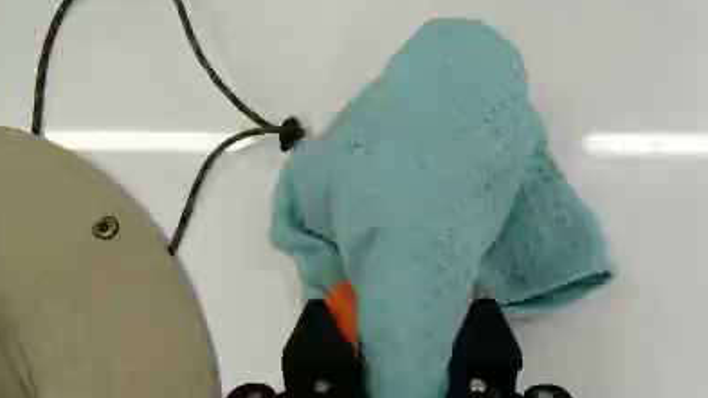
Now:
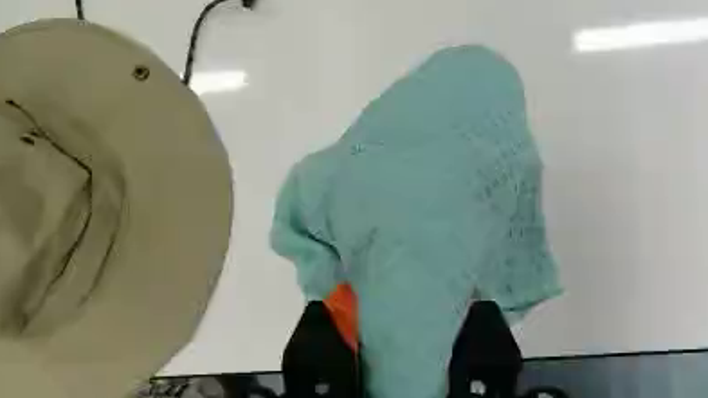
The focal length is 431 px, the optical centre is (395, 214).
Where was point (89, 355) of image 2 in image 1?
out of view
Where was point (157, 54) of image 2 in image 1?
[139, 201]
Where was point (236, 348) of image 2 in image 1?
out of view
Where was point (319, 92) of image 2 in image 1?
hidden
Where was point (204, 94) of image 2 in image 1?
[198, 272]
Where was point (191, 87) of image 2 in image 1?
[180, 256]
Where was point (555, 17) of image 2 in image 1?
out of view
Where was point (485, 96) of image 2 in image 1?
moved
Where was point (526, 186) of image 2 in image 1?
moved
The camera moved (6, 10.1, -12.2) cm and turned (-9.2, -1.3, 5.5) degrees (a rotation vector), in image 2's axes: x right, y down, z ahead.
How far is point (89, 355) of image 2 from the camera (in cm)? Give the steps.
Match in image 1: out of view, so can't triangulate
Depth ≈ 31.2 cm
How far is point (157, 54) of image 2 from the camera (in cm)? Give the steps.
Match in image 1: (139, 201)
Lens distortion: small
With the camera's turn undone = (139, 201) rotated by (9.2, 1.3, -5.5) degrees = (145, 156)
Disparity in y = 156 - 54 = 102 px
Pixels from centre = 156 - 214 = -58 px
Depth = (focal length * move down - pixels from centre * move ahead) / disparity = (431 * 10.1 - (-58) * (-12.2)) / 102 = (4353.1 - 707.6) / 102 = 3645.5 / 102 = 35.7 cm
